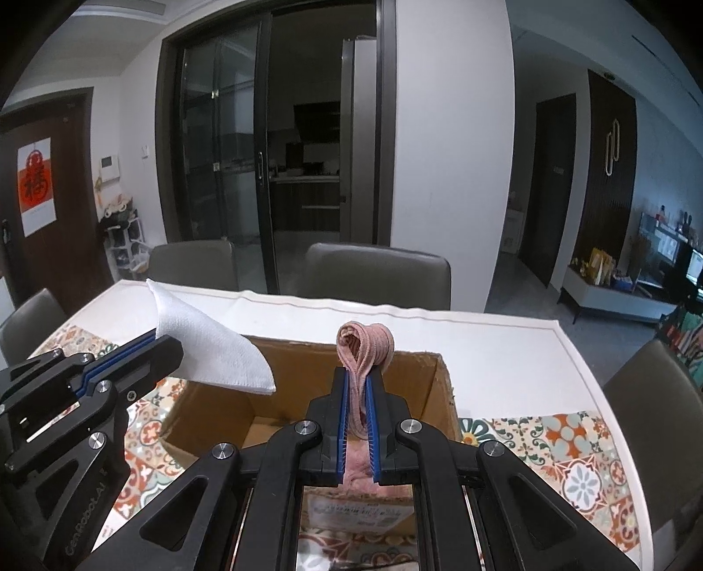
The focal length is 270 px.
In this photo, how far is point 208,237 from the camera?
166.2 cm

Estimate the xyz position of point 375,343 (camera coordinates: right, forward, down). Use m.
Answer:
(0.009, 0.119, 0.018)

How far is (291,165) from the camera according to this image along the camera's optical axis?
325.7 centimetres

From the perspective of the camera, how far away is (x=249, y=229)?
62.71 inches

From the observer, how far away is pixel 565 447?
0.267 meters

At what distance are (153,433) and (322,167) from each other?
352.2 centimetres

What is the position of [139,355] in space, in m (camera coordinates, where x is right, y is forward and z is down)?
(-0.096, 0.091, 0.024)

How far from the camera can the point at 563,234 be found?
6.487 feet

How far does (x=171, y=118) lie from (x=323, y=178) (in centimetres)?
200.7

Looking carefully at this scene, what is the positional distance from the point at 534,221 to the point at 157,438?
354.5cm

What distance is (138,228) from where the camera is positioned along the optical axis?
58.94 inches

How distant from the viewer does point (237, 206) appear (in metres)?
1.520

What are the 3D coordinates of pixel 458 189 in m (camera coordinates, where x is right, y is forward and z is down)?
(0.493, 1.156, -0.542)

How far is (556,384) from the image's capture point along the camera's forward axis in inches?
14.95

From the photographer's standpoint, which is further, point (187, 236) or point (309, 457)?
point (187, 236)

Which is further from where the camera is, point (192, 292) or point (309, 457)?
point (192, 292)

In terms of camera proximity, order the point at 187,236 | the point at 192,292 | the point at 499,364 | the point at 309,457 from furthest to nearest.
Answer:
1. the point at 187,236
2. the point at 192,292
3. the point at 499,364
4. the point at 309,457

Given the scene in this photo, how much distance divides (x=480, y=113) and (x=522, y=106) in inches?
96.55

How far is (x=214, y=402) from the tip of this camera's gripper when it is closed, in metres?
0.196

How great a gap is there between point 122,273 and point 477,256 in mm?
2431

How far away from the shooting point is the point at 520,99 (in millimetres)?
2144

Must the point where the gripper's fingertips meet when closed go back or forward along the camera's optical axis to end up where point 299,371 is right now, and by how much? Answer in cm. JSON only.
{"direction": "forward", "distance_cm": 14.7}

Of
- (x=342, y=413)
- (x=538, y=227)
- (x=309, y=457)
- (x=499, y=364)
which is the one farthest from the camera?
(x=538, y=227)

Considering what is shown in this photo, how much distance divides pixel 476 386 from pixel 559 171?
112.11 inches

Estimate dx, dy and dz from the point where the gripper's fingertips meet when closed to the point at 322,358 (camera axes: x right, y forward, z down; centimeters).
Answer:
(-3.4, 13.5, 1.9)

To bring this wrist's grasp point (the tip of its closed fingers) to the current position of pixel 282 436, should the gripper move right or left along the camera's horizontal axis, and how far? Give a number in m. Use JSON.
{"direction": "left", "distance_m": 0.023}

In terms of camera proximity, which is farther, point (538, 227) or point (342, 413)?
point (538, 227)
